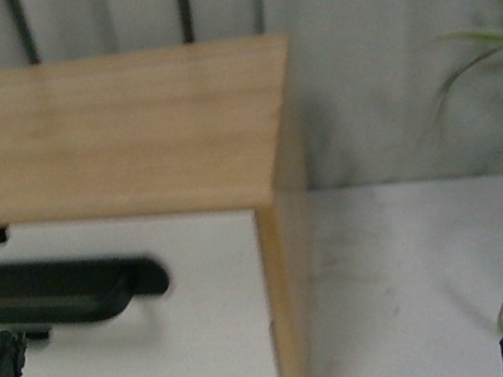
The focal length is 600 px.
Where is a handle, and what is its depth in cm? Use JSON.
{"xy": [36, 296], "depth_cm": 33.3}
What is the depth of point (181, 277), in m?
0.33
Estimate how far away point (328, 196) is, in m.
0.67
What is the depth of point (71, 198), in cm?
32.8
